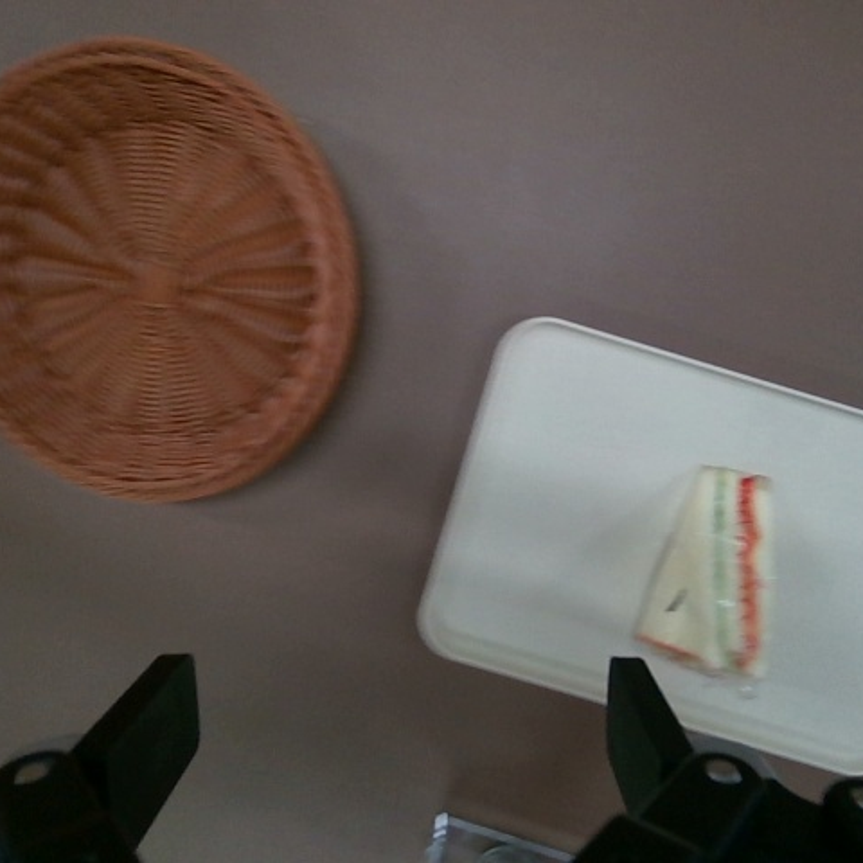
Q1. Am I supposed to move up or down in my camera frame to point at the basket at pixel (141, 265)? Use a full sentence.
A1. To be aimed dead at the basket, I should move in my camera view up.

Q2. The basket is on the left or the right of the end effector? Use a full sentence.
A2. To grasp the basket, the jaws have to slide left.

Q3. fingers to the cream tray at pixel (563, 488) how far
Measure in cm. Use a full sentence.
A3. Right now, the cream tray is 35.6 cm from the gripper tips.

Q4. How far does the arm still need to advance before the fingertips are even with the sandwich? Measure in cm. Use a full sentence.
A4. Projected onto the approach axis, the distance from the fingertips to the sandwich comes to 33.2 cm.

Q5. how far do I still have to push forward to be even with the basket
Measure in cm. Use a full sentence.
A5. The fingertips would come level with the basket after a forward move of 35.0 cm.

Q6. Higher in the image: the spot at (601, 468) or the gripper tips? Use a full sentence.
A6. The spot at (601, 468) is higher in the image.

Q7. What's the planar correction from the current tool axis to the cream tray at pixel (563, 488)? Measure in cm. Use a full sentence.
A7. Aligning the claw with the cream tray at pixel (563, 488) in the gripper frame takes 9.0 cm to the right and 3.9 cm down.

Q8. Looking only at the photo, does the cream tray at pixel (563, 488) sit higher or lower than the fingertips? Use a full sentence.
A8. The cream tray at pixel (563, 488) is higher in the photo.

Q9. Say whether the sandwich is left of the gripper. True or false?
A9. false

